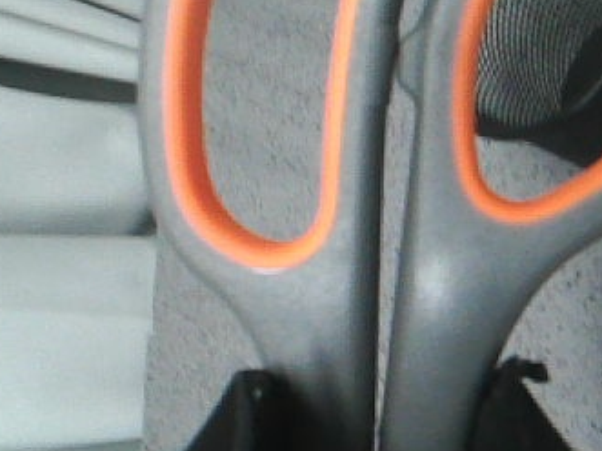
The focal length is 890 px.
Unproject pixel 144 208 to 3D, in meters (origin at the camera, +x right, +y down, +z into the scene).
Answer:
(-0.110, -0.013, 0.647)

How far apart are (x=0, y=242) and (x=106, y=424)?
125 millimetres

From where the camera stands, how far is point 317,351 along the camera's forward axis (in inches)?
4.53

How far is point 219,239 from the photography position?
118 mm

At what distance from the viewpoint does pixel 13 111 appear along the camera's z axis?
586mm

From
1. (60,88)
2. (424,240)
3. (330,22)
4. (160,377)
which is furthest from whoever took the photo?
(60,88)

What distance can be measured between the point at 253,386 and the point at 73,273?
46.2cm

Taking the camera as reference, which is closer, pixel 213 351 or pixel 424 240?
pixel 424 240

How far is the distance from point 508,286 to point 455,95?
2.5cm

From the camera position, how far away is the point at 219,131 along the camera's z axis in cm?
57.4

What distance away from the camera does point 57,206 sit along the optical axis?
606 mm

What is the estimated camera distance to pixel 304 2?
540 mm

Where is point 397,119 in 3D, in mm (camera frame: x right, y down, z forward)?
(50, -56, 465)

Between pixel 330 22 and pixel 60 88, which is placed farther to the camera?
pixel 60 88

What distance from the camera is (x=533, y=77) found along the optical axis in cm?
32.1

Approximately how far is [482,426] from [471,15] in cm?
5.0

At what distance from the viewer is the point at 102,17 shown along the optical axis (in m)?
0.631
